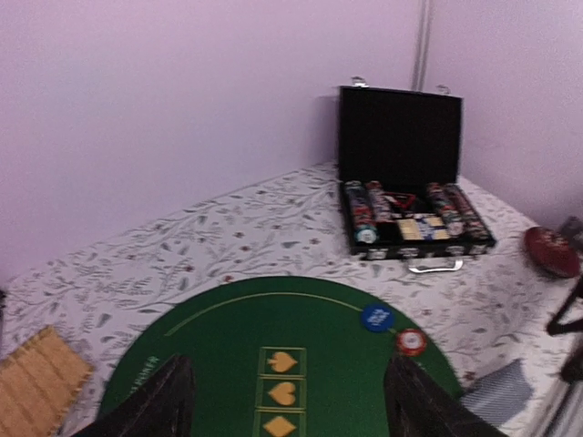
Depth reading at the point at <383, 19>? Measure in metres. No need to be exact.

0.65

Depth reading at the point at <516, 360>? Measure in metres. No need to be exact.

0.32

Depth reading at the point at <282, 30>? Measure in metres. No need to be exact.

0.55

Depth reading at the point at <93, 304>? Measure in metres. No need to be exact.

0.44

